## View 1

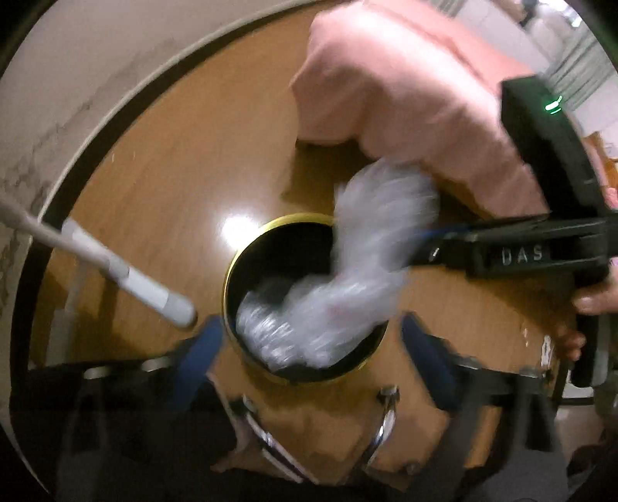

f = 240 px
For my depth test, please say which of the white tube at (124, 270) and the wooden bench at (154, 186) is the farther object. the wooden bench
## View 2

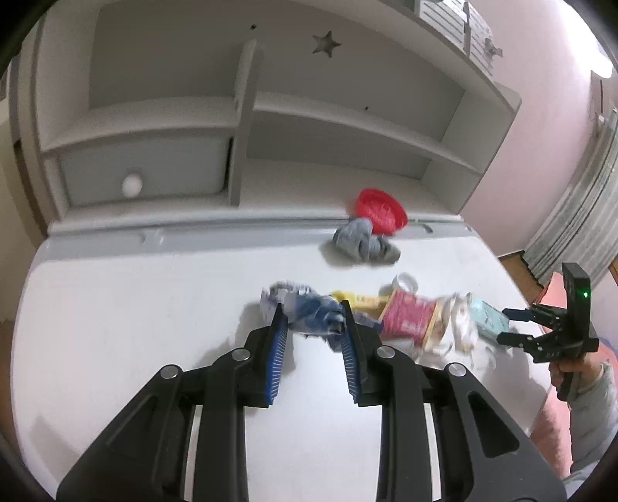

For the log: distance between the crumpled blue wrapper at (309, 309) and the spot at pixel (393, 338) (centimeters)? ~11.5 centimetres
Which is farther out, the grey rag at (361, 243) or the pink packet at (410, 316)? the grey rag
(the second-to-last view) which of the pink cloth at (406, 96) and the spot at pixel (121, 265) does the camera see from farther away the spot at pixel (121, 265)
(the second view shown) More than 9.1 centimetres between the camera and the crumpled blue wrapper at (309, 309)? yep
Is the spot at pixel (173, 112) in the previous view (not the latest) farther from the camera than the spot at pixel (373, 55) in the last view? yep
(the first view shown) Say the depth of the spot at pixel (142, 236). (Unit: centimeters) ~41.6 centimetres
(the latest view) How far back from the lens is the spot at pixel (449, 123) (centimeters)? ~43.7 centimetres
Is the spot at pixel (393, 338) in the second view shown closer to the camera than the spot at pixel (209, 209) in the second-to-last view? yep
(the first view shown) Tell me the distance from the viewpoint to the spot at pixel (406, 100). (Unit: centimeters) ~28.0 centimetres
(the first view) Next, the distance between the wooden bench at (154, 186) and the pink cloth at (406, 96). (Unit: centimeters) ~53.4 centimetres
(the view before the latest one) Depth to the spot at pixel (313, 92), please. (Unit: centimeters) ~32.3 centimetres
